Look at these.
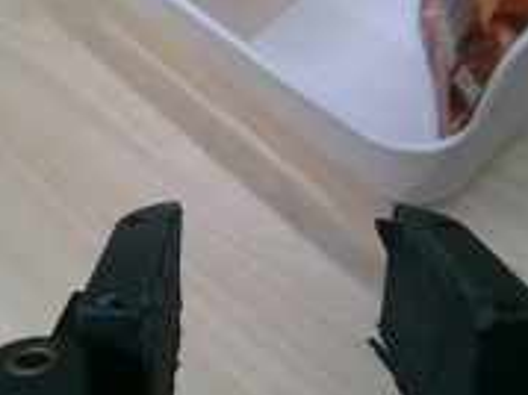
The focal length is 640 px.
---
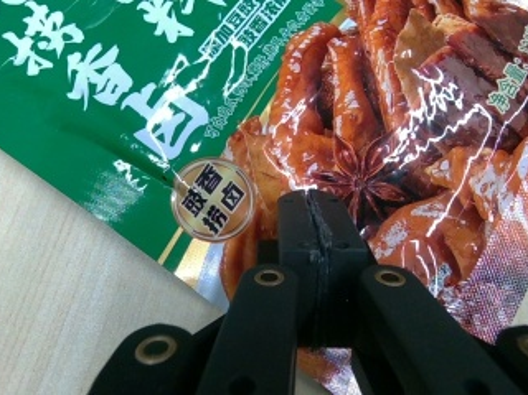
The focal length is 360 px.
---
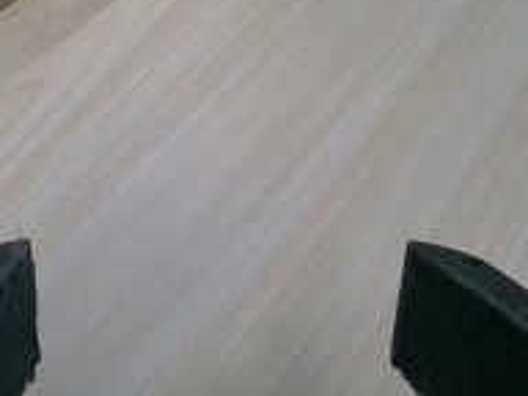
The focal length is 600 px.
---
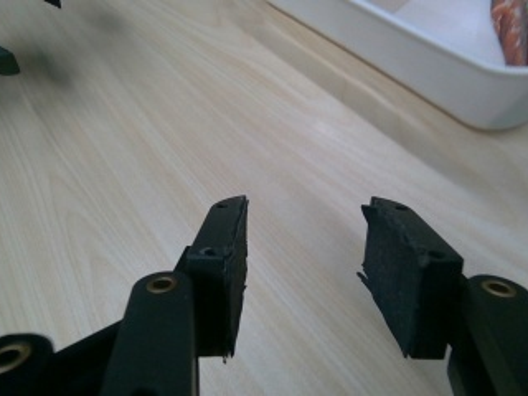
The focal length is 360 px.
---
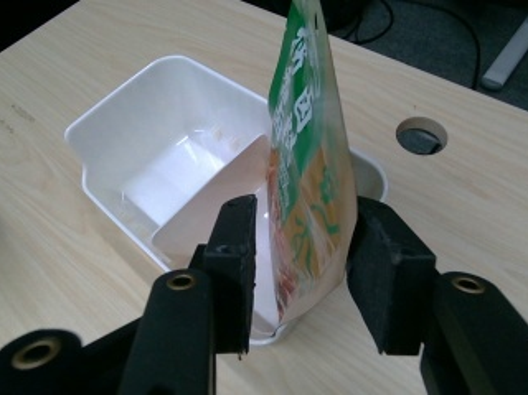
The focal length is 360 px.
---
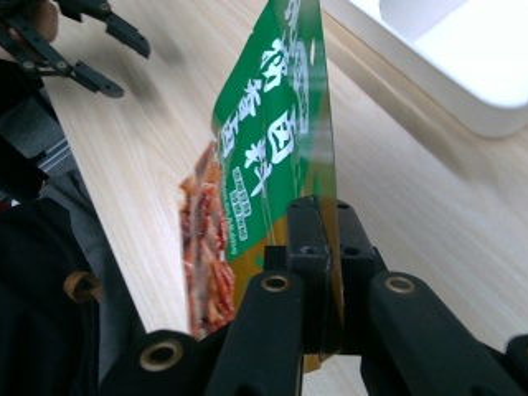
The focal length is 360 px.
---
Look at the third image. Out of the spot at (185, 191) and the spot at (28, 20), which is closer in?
the spot at (185, 191)

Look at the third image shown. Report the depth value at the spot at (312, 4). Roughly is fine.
23 centimeters

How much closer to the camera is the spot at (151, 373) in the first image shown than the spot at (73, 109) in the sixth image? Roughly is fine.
32 centimeters

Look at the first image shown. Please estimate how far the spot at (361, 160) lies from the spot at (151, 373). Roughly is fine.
14 centimeters

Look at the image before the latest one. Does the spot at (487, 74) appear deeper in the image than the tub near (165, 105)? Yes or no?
yes

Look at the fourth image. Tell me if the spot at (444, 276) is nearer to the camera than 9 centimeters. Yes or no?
yes

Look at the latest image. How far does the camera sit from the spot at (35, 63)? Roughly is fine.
29 centimeters

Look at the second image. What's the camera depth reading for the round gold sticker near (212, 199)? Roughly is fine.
11 centimeters

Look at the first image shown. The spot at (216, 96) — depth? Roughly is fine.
26 centimeters

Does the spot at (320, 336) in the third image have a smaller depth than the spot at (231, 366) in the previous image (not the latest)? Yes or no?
yes

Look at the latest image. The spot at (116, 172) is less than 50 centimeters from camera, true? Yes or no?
yes

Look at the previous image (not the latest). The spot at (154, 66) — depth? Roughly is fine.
32 centimeters

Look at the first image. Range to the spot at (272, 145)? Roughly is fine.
25 centimeters

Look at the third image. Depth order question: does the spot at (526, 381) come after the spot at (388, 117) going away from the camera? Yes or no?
no

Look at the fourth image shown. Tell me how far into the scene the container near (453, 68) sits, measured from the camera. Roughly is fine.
15 centimeters

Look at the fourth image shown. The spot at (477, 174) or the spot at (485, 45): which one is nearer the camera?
the spot at (477, 174)

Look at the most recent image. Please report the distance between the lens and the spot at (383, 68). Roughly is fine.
28 centimeters

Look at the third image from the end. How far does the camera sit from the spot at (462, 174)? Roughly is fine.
17 centimeters

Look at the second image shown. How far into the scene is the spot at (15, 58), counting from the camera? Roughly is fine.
12 centimeters

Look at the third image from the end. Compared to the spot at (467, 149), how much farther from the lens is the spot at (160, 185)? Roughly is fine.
5 centimeters

